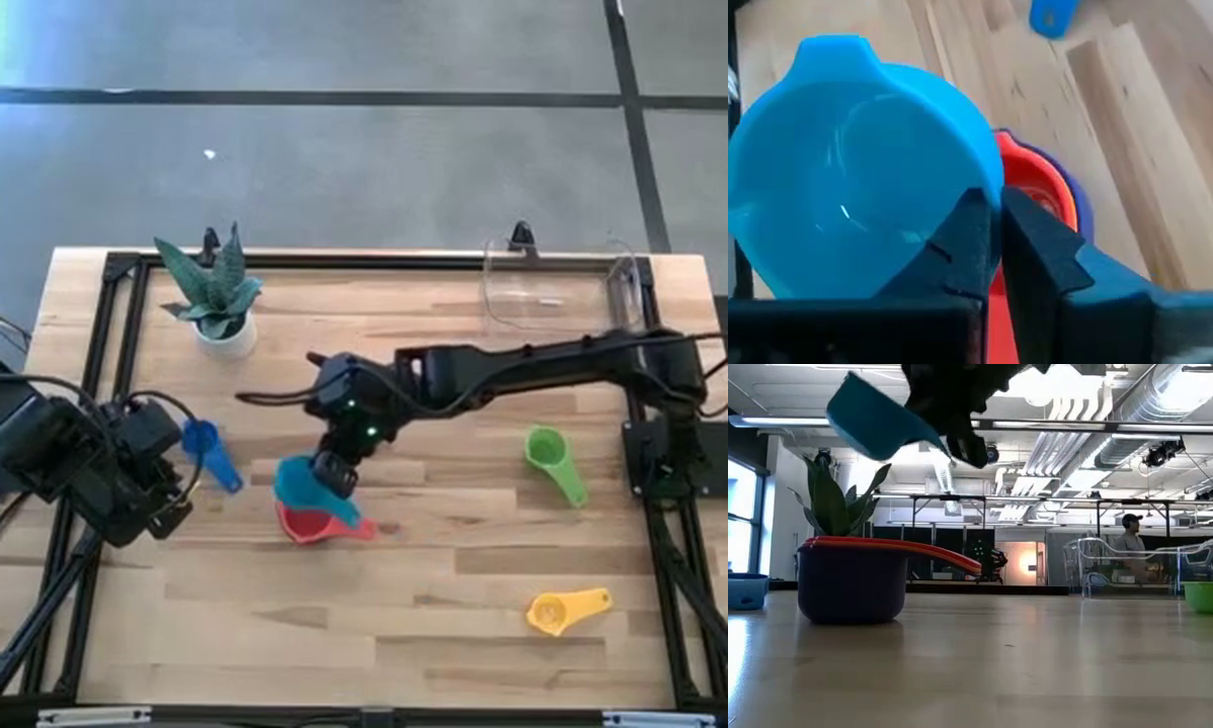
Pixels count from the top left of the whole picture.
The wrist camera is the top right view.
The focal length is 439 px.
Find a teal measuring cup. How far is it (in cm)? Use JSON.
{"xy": [851, 184], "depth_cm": 13.6}
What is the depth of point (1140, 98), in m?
0.258
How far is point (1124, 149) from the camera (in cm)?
25.7
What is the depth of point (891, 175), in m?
0.132
